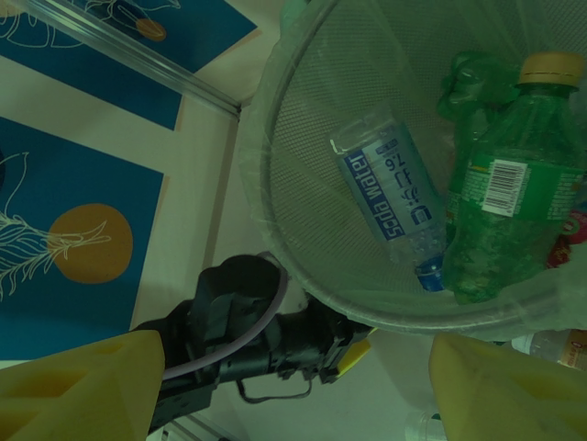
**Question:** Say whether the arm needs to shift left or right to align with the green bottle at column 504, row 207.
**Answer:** Right

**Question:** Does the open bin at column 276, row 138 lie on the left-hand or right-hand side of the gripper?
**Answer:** Left

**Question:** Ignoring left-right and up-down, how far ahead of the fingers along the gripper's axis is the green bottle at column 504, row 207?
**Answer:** 125 mm

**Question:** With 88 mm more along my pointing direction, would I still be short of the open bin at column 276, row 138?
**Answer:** Yes

